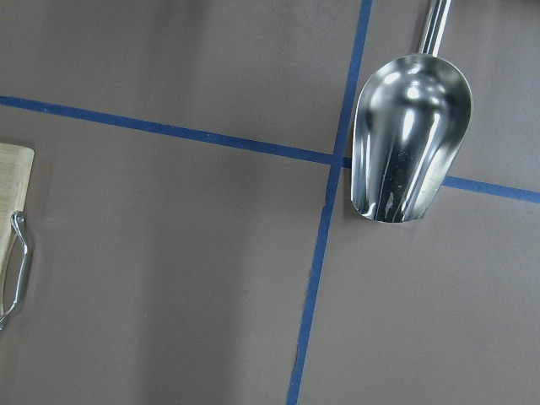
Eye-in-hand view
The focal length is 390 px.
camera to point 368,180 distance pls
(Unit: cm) I'd estimate 35.4 cm.
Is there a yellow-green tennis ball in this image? No
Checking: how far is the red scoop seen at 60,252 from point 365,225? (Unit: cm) I don't see any red scoop in this image.
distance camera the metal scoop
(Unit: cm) 34.1 cm, roughly.
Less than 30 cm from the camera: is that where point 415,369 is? No
